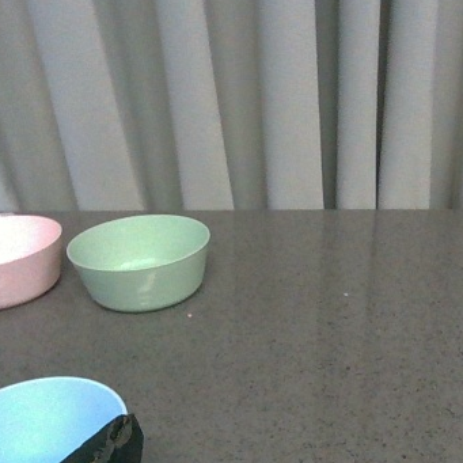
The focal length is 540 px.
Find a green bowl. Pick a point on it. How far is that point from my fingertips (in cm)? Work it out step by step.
Where the fingertips would meet: at (343, 425), depth ≈ 10.0 cm
Green bowl: at (120, 276), depth ≈ 41.3 cm
Ahead = object depth - fingertip depth = 41.3 - 10.0 = 31.3 cm
Right of the fingertips ≈ -14.6 cm
Down from the fingertips ≈ -4.3 cm
Straight-line distance = √(ahead² + right² + down²) = √(31.3² + (-14.6)² + (-4.3)²) = 34.8 cm
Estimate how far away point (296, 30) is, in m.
0.549
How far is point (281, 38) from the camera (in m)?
0.554
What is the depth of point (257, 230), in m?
0.593
